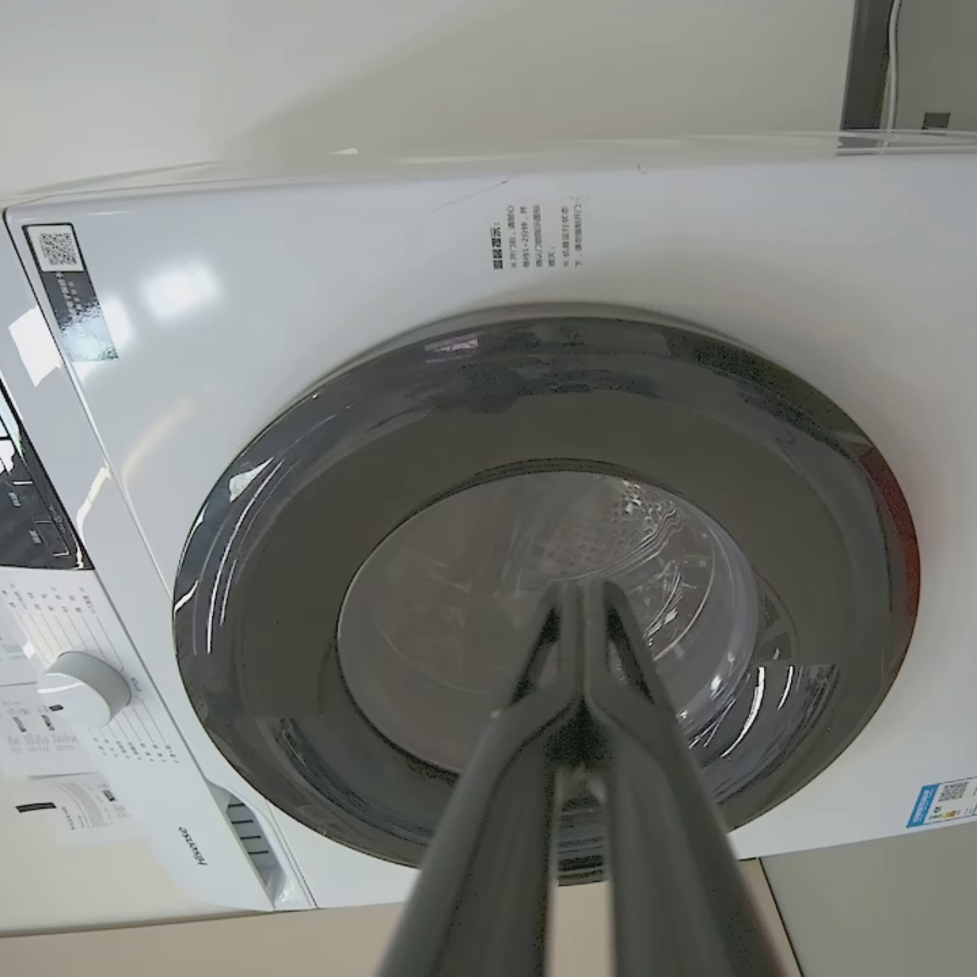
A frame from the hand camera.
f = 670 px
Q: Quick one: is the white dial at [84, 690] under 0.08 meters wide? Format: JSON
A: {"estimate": true}
